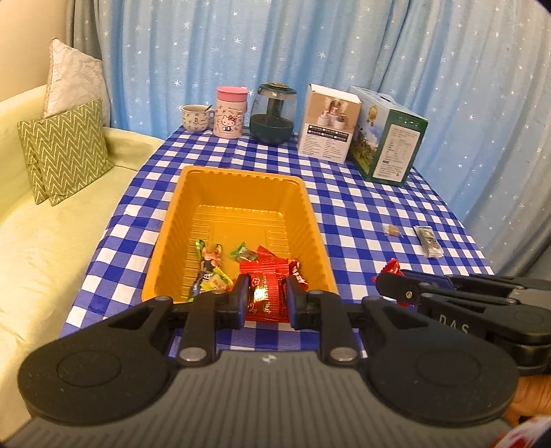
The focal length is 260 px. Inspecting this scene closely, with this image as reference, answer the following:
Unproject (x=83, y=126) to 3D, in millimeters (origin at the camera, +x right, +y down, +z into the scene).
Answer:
(-804, -396, 847)

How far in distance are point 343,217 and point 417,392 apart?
0.471 metres

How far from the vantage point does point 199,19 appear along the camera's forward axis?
29.76 inches

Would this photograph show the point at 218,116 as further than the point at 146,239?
Yes

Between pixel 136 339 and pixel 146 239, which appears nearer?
pixel 136 339

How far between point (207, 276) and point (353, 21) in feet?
2.705

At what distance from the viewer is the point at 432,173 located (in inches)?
35.55

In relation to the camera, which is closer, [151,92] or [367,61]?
[367,61]

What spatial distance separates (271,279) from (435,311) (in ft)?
0.317

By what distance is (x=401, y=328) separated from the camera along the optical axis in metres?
0.075

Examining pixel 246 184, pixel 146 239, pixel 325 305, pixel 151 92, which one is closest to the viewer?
pixel 325 305

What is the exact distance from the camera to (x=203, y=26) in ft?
2.555

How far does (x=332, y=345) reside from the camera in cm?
6.3

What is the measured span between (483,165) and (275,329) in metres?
1.116

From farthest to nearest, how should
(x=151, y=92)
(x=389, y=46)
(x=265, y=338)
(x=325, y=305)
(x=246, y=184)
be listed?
(x=151, y=92), (x=389, y=46), (x=246, y=184), (x=265, y=338), (x=325, y=305)

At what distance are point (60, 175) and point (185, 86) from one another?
656 millimetres

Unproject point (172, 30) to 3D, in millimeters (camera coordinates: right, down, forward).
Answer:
(-393, -761, 787)

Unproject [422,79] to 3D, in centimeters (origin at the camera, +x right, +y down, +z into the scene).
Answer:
(54.3, -49.0, 69.4)

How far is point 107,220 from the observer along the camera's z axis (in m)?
0.825

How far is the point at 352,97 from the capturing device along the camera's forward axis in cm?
59.9

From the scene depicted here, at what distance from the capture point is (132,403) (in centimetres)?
3.8

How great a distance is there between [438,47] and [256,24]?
0.664 metres

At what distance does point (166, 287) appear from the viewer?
274 millimetres
